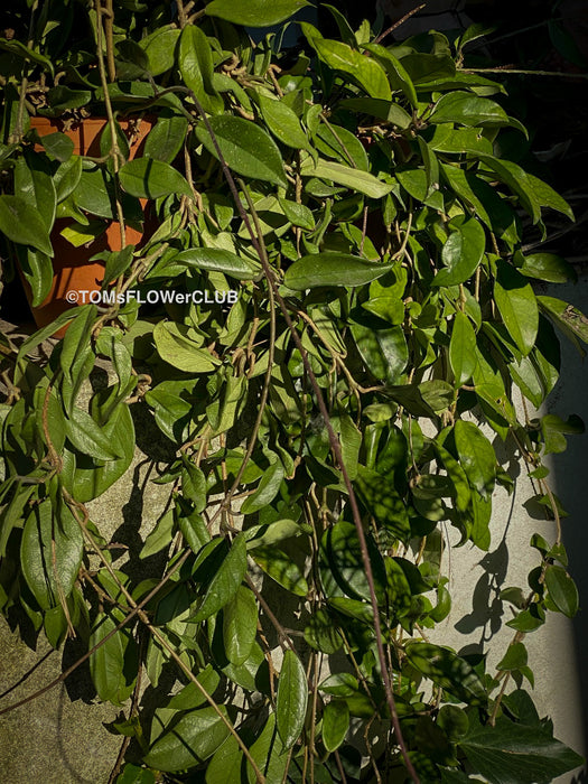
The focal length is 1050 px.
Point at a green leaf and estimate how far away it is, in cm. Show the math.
Position in the image: (44, 553)
Edges: (48, 608), (50, 504)
Span in the image = sqrt((50 - 48)^2 + (608 - 504)^2) = 104 px
Real span ≈ 6.5 cm
Depth = focal length * real span / span in the image = 1050 * 6.5 / 104 = 65.6 cm
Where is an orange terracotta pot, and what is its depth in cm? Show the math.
Position in the image: (68, 254)
Edges: (59, 335), (104, 120)
Span in the image = sqrt((104 - 59)^2 + (335 - 120)^2) = 220 px
Real span ≈ 15.1 cm
Depth = focal length * real span / span in the image = 1050 * 15.1 / 220 = 72.1 cm
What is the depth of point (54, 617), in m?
0.679
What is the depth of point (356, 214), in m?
0.730
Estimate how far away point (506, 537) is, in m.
0.952
